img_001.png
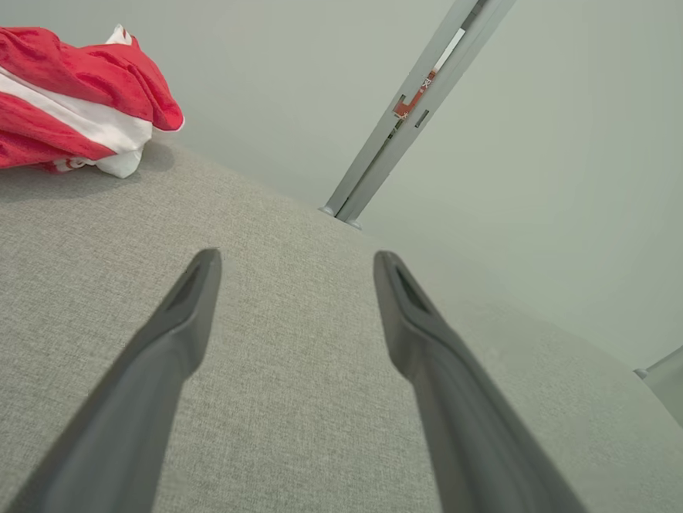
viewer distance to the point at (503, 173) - 77.7 centimeters
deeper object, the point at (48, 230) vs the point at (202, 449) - the point at (48, 230)
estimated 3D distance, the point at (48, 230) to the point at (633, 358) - 135.2 centimeters
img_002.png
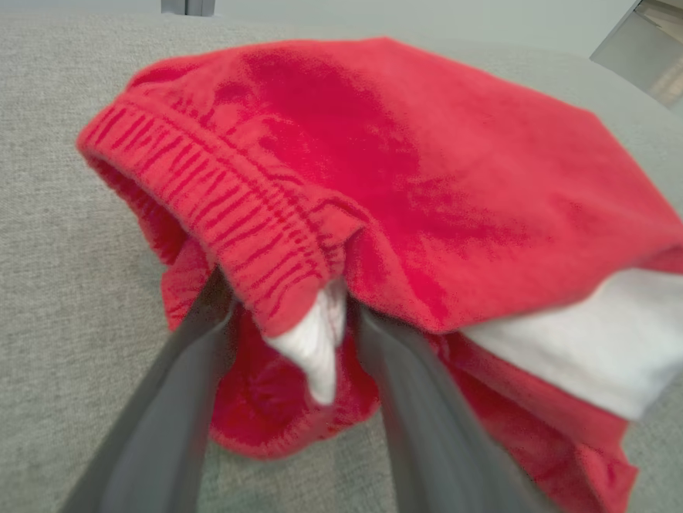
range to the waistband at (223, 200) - 7.0 centimeters
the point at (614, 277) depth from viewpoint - 9.5 centimeters
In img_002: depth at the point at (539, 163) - 10.0 centimeters
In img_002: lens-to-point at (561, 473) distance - 11.9 centimeters
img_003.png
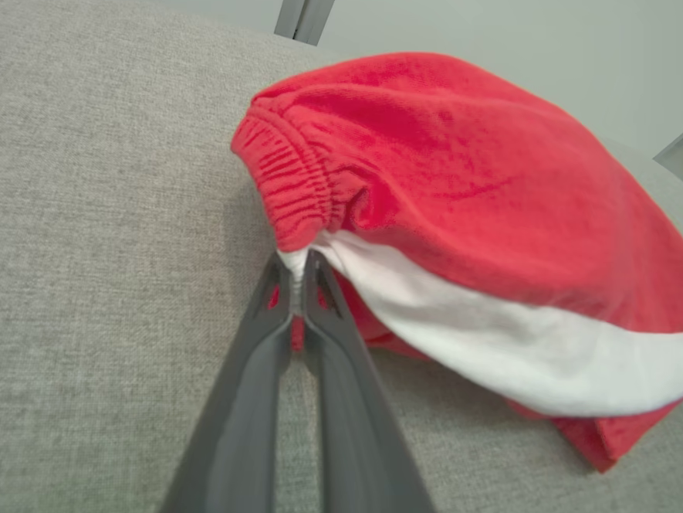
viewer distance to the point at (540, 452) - 14.7 centimeters
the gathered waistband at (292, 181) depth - 9.7 centimeters
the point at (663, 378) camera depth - 15.0 centimeters
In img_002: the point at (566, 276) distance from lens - 8.8 centimeters
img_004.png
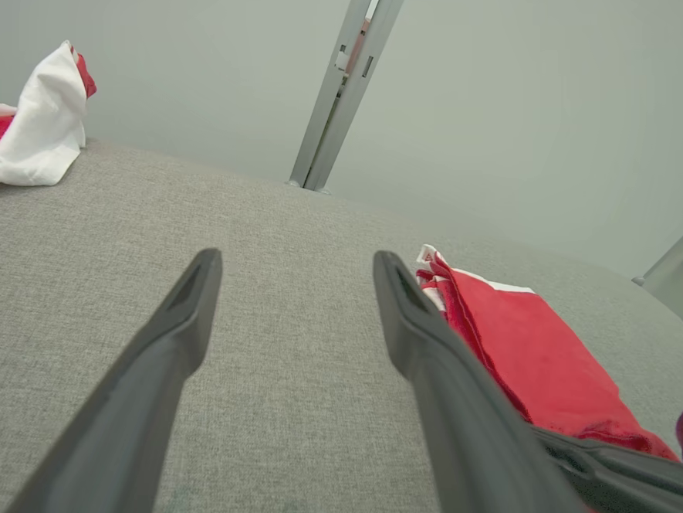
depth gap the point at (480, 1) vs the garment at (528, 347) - 34.5 centimeters
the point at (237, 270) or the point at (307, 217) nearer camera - the point at (237, 270)
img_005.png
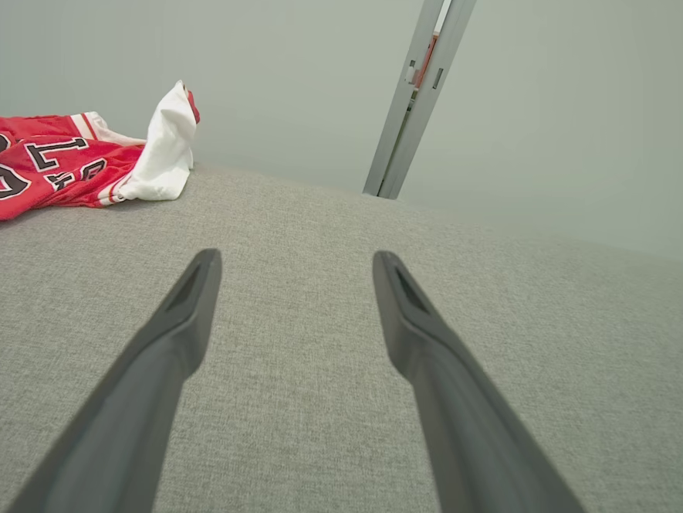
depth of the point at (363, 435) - 20.8 centimeters
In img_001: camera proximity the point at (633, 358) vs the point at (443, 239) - the point at (443, 239)
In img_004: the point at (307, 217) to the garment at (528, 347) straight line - 21.2 centimeters
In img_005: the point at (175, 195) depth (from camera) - 33.5 centimeters
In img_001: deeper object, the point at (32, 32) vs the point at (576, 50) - the point at (576, 50)
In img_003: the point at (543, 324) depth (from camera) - 11.1 centimeters
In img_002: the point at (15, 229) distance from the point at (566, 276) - 15.9 centimeters
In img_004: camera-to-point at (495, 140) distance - 78.8 centimeters
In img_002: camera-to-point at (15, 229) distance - 11.0 centimeters
